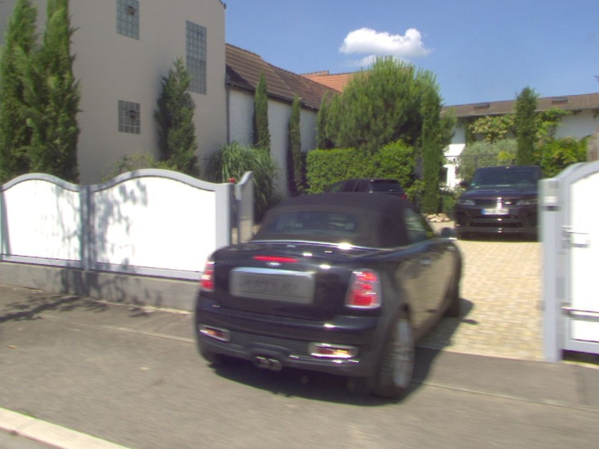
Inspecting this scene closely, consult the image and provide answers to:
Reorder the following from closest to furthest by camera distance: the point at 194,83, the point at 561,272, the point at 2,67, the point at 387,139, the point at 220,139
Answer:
the point at 561,272
the point at 2,67
the point at 194,83
the point at 220,139
the point at 387,139

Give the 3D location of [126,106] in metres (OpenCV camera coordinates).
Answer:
(-4.51, -2.96, 13.39)

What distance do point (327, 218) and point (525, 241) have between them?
363 inches

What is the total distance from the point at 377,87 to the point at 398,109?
2.25 metres

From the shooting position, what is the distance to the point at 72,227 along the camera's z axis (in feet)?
23.3

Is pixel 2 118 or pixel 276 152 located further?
pixel 276 152

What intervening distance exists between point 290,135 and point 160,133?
729 centimetres

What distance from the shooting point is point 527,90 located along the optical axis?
58.1 feet

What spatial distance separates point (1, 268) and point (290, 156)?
1384 centimetres

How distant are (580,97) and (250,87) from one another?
69.2 feet

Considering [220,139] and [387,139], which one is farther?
[387,139]

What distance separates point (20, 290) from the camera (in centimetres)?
727

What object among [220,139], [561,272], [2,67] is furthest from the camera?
[220,139]

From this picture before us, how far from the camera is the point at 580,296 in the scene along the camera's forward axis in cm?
460

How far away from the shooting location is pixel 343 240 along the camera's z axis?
166 inches

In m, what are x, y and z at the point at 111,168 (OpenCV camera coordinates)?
(-4.66, -1.34, 12.83)

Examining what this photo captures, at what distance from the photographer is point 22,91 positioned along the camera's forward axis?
9.28m

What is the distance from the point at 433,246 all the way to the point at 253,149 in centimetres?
1206

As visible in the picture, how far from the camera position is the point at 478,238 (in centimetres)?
1336

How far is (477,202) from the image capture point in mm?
12522

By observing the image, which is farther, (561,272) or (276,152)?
(276,152)

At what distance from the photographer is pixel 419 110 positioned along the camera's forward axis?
20761mm

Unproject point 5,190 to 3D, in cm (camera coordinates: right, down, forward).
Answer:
(-447, -48, 771)
